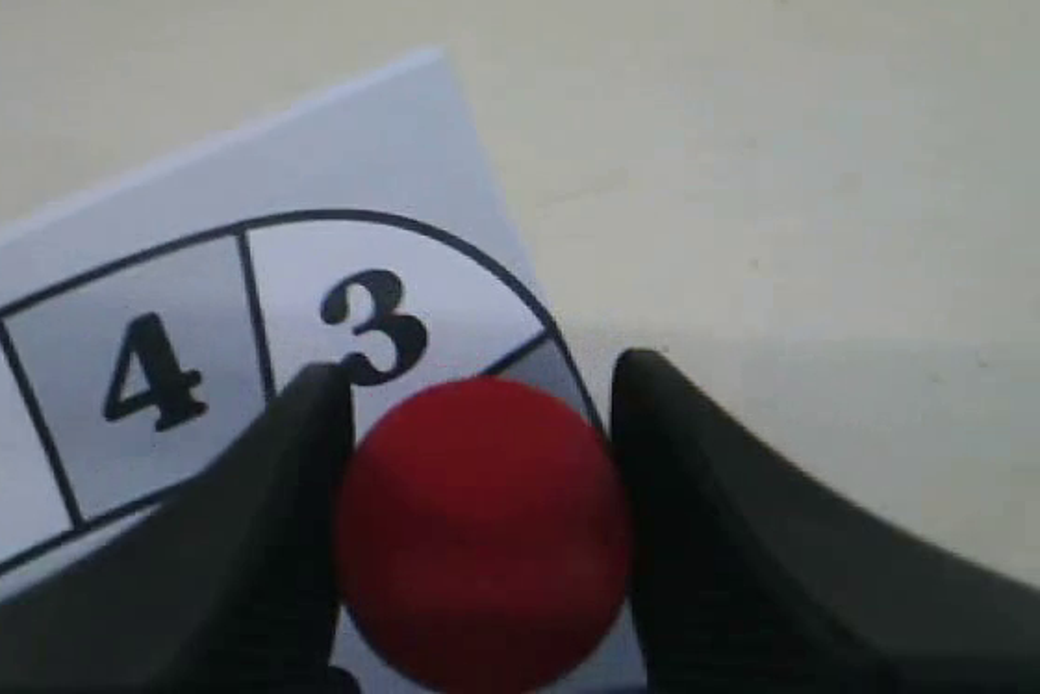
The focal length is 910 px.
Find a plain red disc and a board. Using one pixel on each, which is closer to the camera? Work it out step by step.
Plain red disc: pixel (486, 531), depth ≈ 9.9 cm
Board: pixel (49, 377), depth ≈ 18.3 cm
Comparison: 9.9 < 18.3
Closer to the camera: plain red disc
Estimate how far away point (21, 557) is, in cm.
17.8
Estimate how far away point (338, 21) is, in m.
0.195
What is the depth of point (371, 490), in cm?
10.2
